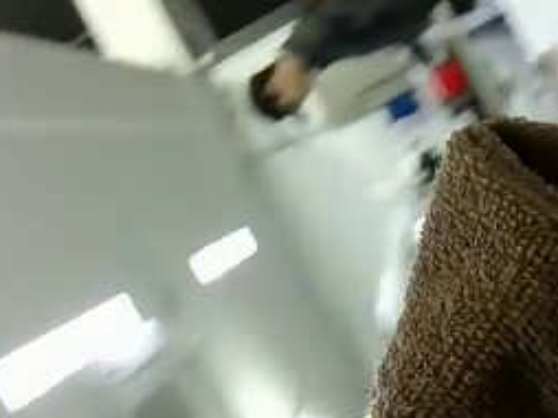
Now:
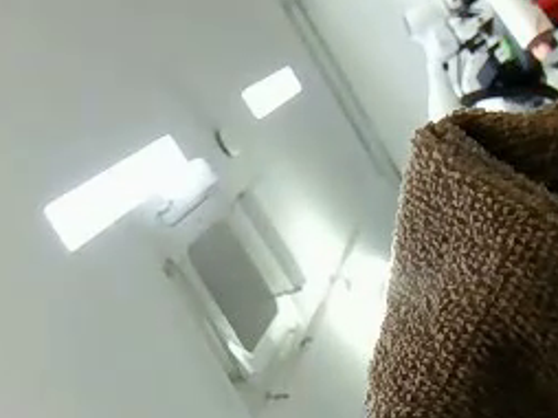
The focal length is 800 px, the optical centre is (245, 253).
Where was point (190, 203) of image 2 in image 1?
[138, 364]
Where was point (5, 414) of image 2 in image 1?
out of view
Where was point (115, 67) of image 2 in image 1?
[70, 226]
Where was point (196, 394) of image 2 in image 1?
out of view
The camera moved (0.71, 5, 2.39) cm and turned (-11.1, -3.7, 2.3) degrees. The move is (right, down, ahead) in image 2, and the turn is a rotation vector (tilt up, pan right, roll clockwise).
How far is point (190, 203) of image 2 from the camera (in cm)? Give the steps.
In image 1: (138, 364)
Lens distortion: small
Corrected for the turn = (138, 364) rotated by (11.1, 3.7, -2.3) degrees = (192, 211)
Shift in y = 211 - 203 = 8 px, too small to triangulate
Estimated depth ≈ 334.6 cm
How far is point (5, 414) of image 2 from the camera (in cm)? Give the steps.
In image 1: out of view, so can't triangulate
Estimated depth ≈ 203.4 cm
